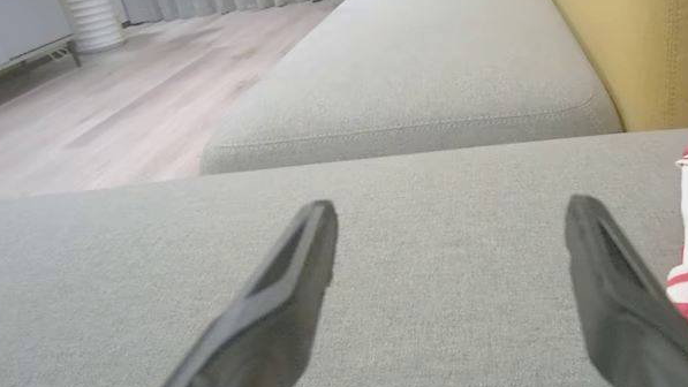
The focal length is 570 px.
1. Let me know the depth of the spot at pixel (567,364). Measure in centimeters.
25.9 centimeters
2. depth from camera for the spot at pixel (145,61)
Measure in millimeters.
3046 millimeters
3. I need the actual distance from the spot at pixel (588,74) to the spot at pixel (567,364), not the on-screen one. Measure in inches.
22.1 inches
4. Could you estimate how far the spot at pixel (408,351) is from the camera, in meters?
0.292 meters
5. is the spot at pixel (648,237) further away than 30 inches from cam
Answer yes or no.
no
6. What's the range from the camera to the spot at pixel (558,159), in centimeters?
44.2 centimeters
